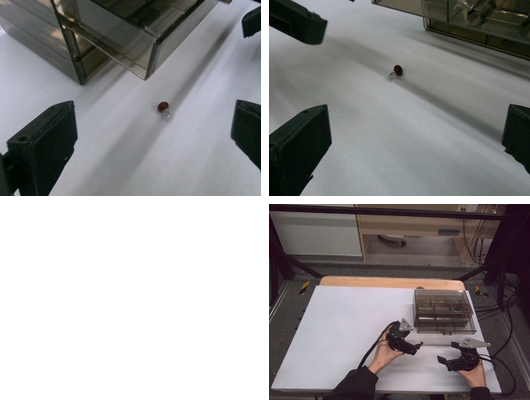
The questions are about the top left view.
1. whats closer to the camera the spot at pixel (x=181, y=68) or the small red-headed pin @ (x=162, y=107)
small red-headed pin @ (x=162, y=107)
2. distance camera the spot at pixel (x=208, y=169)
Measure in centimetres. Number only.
14.6
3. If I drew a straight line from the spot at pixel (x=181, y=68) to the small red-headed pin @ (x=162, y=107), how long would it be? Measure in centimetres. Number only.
6.3
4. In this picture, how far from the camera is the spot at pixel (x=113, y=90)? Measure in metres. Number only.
0.185
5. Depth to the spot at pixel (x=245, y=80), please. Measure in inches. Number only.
7.8
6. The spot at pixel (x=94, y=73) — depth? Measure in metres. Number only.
0.194
